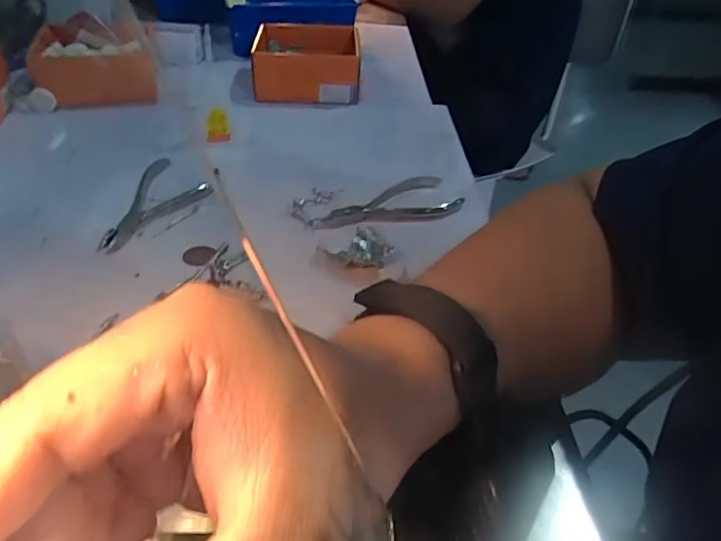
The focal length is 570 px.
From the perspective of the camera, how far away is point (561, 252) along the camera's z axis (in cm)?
29.8

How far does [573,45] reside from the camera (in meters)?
1.263

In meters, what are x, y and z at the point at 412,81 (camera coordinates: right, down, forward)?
(0.068, -0.247, 0.747)

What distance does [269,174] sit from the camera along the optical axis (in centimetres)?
48.7

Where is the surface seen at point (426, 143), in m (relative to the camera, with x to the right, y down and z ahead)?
(0.068, -0.130, 0.587)

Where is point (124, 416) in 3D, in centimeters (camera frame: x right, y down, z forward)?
(-5.1, 3.1, 12.3)

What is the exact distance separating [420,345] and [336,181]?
1.002 feet

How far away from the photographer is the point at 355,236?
1.402ft

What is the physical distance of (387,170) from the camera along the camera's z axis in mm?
520

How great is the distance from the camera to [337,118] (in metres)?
0.630

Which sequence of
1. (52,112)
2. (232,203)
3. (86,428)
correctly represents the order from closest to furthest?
1. (86,428)
2. (232,203)
3. (52,112)

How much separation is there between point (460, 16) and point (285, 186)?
2.394 feet

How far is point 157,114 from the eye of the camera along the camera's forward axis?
0.608 meters

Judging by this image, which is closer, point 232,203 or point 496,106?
point 232,203

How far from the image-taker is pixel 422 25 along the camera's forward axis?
104.4cm

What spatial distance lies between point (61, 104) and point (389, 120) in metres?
0.340

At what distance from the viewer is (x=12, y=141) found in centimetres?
52.1

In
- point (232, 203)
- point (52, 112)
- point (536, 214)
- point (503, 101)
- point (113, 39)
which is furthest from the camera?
point (503, 101)

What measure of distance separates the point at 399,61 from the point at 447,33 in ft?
0.998

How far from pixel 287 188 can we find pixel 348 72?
231 millimetres

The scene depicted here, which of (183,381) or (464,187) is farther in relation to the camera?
(464,187)

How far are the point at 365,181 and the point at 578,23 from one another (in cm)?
96.9

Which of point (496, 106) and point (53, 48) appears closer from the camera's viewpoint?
point (53, 48)
